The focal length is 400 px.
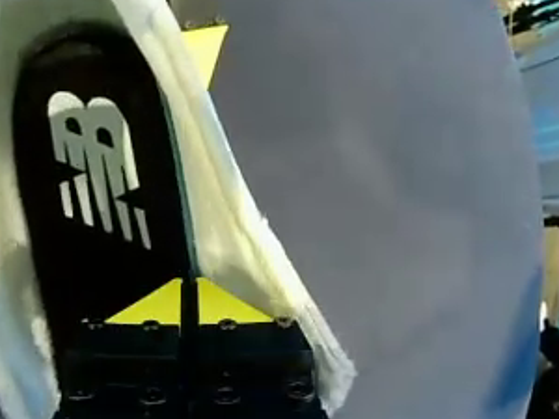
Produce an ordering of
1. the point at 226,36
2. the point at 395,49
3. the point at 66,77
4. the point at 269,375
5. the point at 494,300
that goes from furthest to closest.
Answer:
the point at 494,300 > the point at 395,49 > the point at 226,36 > the point at 66,77 > the point at 269,375

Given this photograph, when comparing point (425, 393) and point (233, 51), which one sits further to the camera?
point (425, 393)

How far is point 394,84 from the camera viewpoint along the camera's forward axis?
0.231 m

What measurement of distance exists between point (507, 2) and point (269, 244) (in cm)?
216.6

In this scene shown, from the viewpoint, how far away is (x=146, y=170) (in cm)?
12.5

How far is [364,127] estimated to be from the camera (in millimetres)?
221

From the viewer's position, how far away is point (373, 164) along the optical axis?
0.224 metres

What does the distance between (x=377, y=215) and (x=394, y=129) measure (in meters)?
0.052

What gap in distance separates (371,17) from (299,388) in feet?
0.726

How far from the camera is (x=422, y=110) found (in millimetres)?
242

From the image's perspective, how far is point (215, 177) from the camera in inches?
3.78

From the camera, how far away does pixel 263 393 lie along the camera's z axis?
0.250 ft

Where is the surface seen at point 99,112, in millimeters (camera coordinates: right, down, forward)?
(-60, -32, 119)

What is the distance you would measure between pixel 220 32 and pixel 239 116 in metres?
0.063

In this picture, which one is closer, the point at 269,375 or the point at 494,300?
the point at 269,375

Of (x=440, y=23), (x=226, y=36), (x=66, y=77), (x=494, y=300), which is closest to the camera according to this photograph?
(x=66, y=77)

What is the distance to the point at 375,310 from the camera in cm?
22.8

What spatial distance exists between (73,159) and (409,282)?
0.202m

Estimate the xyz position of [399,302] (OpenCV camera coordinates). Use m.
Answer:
(0.076, 0.060, 0.236)

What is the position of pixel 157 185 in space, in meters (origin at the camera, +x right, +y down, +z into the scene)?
(-0.040, -0.008, 0.127)

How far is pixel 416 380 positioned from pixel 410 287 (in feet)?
0.240

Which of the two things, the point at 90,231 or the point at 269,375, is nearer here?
the point at 269,375

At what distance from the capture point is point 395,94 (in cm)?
23.2
